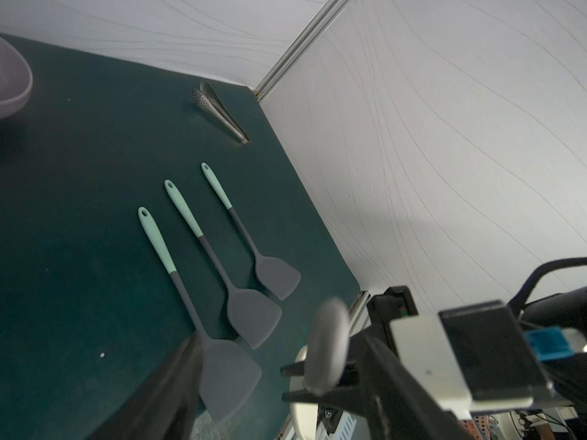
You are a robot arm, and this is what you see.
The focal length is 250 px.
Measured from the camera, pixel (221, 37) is 575 mm away.
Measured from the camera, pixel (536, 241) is 588 mm away.
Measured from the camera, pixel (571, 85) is 501 mm away.
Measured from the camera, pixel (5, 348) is 239 mm away.
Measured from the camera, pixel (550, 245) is 578 mm away.
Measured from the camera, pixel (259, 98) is 841 mm away.
